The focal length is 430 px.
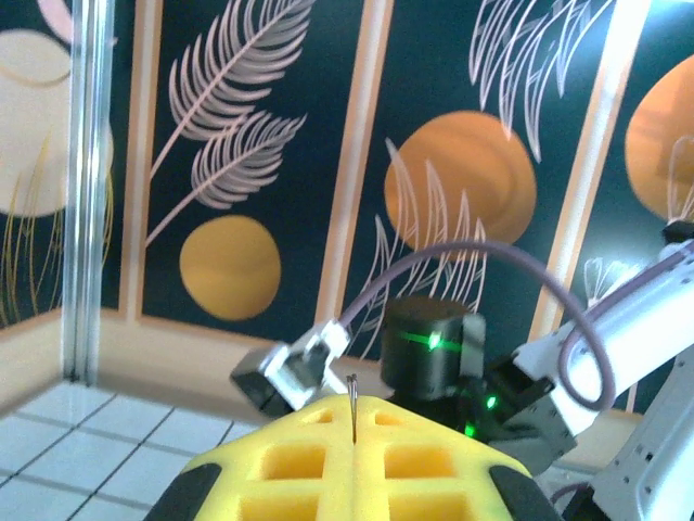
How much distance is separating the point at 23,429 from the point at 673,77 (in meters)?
1.04

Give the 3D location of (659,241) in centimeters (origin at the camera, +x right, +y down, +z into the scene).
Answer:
(48.3, -3.3, 65.1)

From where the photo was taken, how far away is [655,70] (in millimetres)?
606

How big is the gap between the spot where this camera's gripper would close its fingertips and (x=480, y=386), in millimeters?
237

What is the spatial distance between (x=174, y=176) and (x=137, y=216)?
3.84 inches

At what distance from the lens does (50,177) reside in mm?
652

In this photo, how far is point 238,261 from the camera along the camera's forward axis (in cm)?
72.4

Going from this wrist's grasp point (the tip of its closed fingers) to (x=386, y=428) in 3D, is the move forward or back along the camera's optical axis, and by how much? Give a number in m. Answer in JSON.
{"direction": "back", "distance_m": 0.018}

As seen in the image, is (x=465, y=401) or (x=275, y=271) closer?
(x=465, y=401)

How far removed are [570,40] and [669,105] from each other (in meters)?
0.17

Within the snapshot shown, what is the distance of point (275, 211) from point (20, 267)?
38.5 centimetres

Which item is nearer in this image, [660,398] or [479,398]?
[479,398]

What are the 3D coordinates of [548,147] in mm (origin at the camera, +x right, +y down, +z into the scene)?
(306, -174, 641)

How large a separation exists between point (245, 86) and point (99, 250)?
0.38 meters

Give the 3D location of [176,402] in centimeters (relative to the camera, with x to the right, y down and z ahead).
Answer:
(-30.9, 25.5, 78.1)

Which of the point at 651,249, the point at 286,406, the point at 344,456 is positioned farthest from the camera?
the point at 651,249

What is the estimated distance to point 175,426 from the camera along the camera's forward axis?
648 millimetres

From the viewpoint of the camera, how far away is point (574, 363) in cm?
31.8

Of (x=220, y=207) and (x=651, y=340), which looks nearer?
(x=651, y=340)

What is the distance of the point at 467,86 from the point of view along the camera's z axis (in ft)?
2.08

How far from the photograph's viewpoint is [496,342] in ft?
2.32

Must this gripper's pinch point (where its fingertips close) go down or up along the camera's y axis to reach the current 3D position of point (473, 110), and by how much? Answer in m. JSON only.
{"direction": "up", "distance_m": 0.263}

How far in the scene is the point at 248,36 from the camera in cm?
65.0

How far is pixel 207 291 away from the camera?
74.0cm

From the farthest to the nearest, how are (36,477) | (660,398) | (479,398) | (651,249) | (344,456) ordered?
(651,249)
(36,477)
(660,398)
(479,398)
(344,456)

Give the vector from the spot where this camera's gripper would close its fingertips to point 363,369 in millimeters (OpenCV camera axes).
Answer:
(31, 148, 642)

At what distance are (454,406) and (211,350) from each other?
548 millimetres
